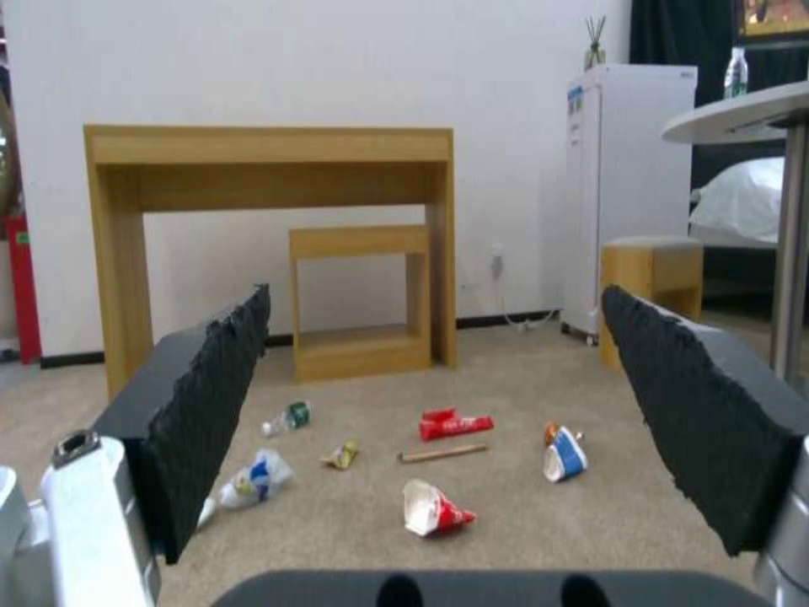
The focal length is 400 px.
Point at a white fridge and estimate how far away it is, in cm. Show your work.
Location: (628, 178)
Edge pixels: (565, 202), (689, 207)
Apparent size = sqrt((689 - 565)**2 + (207 - 202)**2) = 124 px
Actual size ~ 61.3 cm
Distance from the camera = focal length * actual size / apparent size = 400 * 61.3 / 124 = 197.7 cm
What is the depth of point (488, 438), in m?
1.205
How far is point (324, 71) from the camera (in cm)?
219.3
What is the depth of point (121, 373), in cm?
154.7
